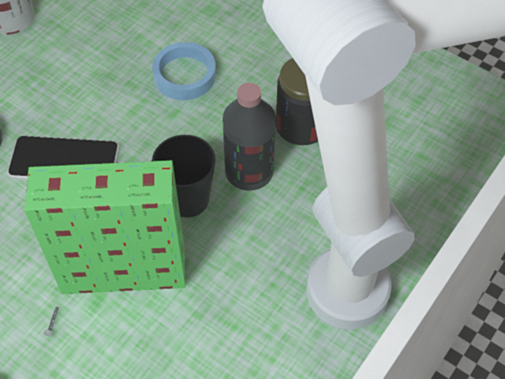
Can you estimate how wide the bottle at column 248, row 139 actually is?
About 6.7 centimeters across.
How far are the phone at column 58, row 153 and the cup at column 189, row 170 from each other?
I get 19.7 centimeters.
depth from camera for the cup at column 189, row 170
I'd say 115.0 centimeters.
